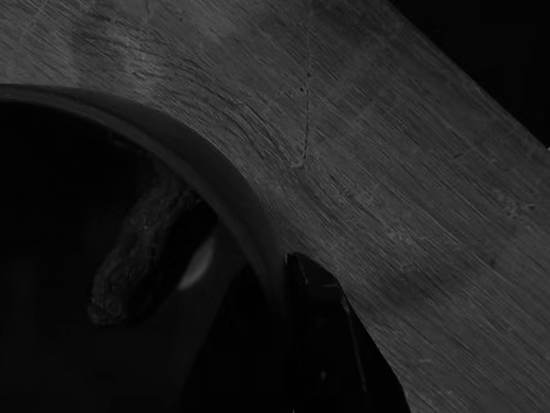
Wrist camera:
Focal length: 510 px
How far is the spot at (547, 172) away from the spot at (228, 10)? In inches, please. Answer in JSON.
{"result_in": 4.4}
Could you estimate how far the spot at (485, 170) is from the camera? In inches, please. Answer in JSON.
{"result_in": 6.5}
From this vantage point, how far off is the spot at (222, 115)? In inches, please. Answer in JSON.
{"result_in": 6.2}
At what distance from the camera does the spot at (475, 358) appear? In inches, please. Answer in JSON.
{"result_in": 7.0}
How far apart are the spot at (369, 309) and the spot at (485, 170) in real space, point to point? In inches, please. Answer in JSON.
{"result_in": 2.3}
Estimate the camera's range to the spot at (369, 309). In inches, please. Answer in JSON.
{"result_in": 6.8}
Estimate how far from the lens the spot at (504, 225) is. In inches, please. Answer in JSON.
{"result_in": 6.6}
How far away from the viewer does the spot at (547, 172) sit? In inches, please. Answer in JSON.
{"result_in": 6.5}
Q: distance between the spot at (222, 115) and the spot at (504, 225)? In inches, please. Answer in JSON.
{"result_in": 3.8}
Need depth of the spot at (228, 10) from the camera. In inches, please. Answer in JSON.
{"result_in": 6.0}
